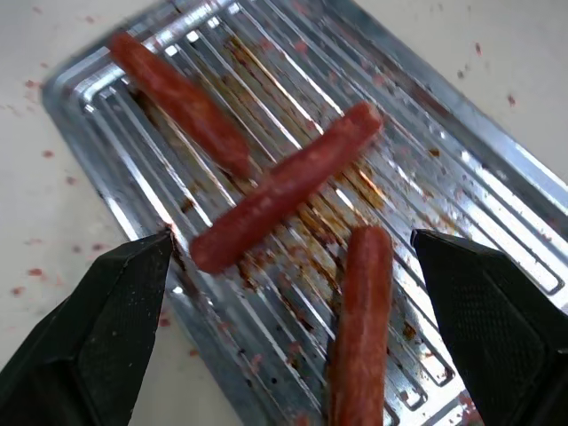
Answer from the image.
Tell me how far into the scene the point at (177, 92) sits, measured from the camera. (Unit: mm) -> The point at (177, 92) appears at a camera distance of 145 mm.
Tell me how far into the scene the point at (449, 345) sits, measured from the camera. (Unit: mm) -> The point at (449, 345) appears at a camera distance of 81 mm.
Tell me how far into the scene the point at (515, 334) sits, measured from the camera. (Unit: mm) -> The point at (515, 334) appears at a camera distance of 60 mm.
Tell me how far into the scene the point at (60, 27) sits, measured from the camera. (Unit: mm) -> The point at (60, 27) appears at a camera distance of 184 mm.
